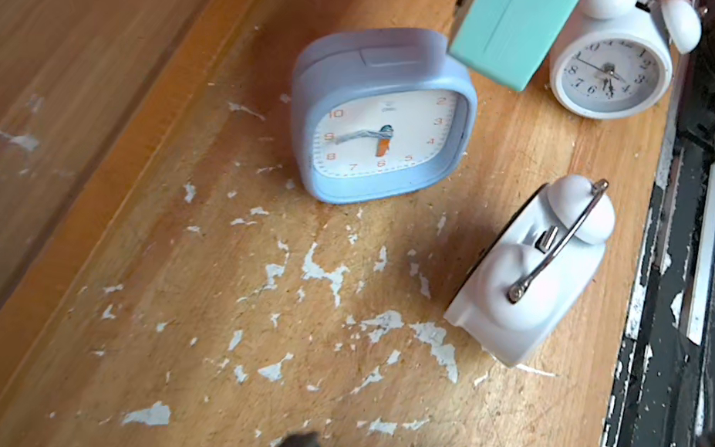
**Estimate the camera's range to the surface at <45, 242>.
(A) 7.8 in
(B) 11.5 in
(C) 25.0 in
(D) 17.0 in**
B

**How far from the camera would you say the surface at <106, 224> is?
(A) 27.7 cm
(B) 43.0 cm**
A

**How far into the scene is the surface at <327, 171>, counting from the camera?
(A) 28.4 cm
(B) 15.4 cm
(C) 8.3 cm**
A

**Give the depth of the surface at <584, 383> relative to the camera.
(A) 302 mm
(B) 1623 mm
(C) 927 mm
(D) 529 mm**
A

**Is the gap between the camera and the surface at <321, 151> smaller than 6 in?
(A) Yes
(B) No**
B

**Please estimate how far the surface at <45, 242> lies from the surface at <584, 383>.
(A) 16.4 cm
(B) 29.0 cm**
B

